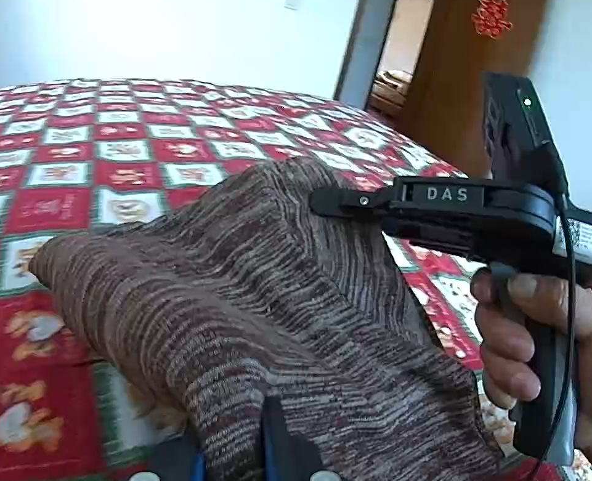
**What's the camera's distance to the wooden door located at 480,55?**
Its depth is about 2.303 m.

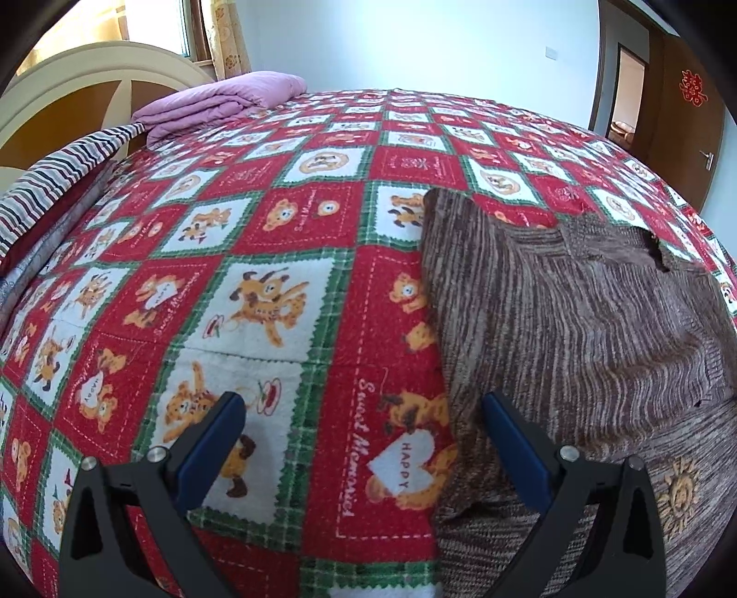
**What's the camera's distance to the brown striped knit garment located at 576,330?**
Its depth is about 0.119 m.

